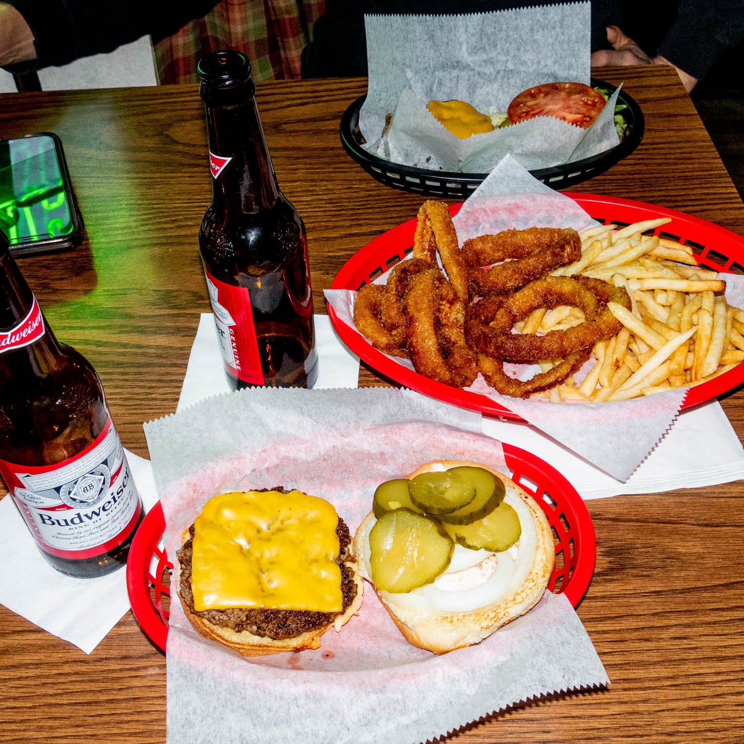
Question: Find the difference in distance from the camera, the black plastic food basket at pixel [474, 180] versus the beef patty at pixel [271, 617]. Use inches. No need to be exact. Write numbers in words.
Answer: ten inches

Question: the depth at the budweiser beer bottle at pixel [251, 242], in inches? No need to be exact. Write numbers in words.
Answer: twenty-five inches

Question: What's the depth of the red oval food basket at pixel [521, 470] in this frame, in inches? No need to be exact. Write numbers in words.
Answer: twenty-five inches

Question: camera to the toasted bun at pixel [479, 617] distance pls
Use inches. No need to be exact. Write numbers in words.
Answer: twenty-two inches

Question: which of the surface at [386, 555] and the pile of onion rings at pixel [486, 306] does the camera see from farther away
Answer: the pile of onion rings at pixel [486, 306]

